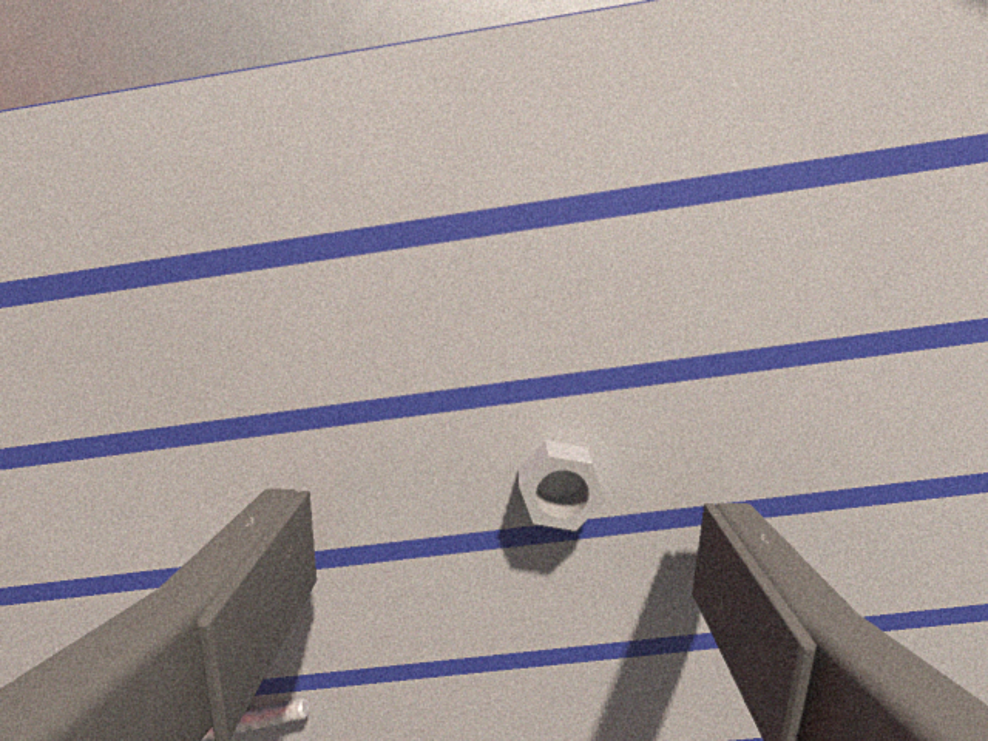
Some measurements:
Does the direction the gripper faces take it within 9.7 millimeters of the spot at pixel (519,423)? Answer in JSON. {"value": false}
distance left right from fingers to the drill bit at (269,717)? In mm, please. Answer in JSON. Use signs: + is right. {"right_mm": -48}
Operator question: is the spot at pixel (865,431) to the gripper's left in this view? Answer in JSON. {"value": false}
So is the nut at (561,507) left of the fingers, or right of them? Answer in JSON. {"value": "right"}
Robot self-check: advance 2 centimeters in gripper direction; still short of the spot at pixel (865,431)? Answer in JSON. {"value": false}
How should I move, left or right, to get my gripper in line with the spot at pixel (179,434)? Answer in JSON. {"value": "left"}
